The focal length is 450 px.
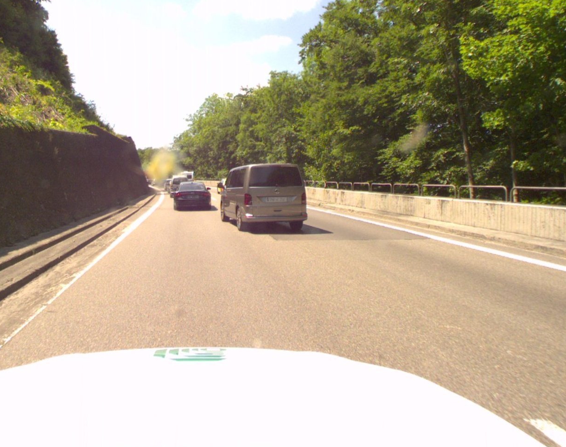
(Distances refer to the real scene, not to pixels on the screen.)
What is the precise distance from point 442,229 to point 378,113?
20655 millimetres

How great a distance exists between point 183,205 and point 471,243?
519 inches

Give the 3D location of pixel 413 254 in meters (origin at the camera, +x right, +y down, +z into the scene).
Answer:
(2.38, 0.56, 9.63)

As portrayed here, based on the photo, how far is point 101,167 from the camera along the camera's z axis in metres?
21.0

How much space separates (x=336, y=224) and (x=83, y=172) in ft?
32.4

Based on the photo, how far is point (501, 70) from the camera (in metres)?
15.3

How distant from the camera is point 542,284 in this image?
7.32 metres

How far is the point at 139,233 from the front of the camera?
12.4 m

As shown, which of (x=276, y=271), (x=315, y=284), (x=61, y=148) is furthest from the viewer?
(x=61, y=148)

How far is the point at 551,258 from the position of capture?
9610 millimetres

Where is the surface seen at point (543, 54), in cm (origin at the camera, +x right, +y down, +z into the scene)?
(735, -498, 1475)

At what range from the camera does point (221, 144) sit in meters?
76.3

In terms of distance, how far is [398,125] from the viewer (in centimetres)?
3436

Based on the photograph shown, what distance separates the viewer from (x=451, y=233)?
13.3 meters

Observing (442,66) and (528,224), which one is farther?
(442,66)

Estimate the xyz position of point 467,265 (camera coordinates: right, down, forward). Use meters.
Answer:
(2.95, 0.66, 8.58)

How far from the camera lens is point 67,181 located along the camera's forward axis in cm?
1407

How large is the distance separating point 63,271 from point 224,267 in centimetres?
269

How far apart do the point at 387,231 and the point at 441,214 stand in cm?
265

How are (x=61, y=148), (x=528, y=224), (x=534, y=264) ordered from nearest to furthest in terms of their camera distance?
1. (x=534, y=264)
2. (x=528, y=224)
3. (x=61, y=148)

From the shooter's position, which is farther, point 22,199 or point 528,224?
point 528,224

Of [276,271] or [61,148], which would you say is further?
[61,148]

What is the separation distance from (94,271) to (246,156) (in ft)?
216
